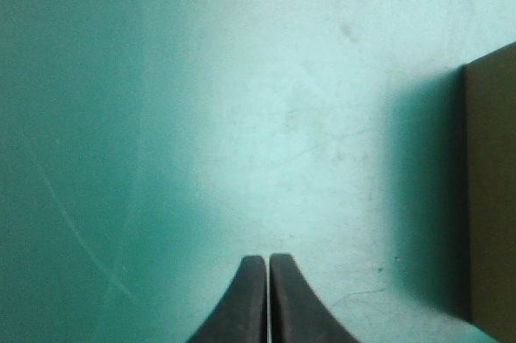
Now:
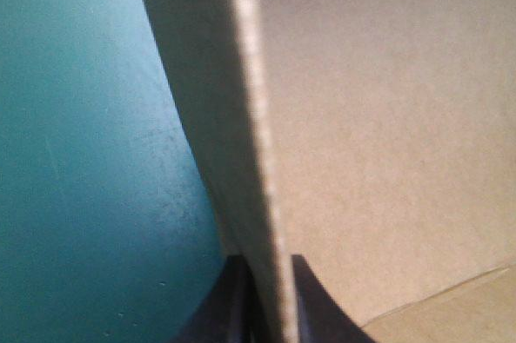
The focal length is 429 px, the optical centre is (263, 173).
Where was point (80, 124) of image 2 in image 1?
[435, 80]
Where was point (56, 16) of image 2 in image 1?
out of view
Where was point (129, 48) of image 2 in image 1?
[496, 25]
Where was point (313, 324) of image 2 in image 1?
on the gripper
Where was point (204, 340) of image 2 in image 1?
on the gripper
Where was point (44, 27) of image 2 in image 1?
out of view
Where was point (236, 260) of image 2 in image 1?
on the gripper
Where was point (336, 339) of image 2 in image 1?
on the gripper
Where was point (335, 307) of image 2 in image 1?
on the gripper
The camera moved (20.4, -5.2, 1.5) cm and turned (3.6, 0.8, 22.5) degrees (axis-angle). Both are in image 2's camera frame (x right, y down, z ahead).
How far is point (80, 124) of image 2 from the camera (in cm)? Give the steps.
Same point in image 1: (435, 80)
Lens distortion: small
With the camera's turn undone = (435, 80) rotated by (-3.6, -0.8, -22.5) degrees = (383, 52)
Disparity in x = 383 − 80 = 303 px
Pixels from centre = 383 − 263 = 120 px
Depth = (focal length × move right − pixels from centre × move ahead) / disparity = (429 × 20.4 − 120 × 1.5) / 303 = (8751.6 − 180) / 303 = 8571.6 / 303 = 28.3 cm
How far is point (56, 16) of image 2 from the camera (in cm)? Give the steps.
Same point in image 1: out of view, so can't triangulate
Depth by eye ≈ 29.6 cm
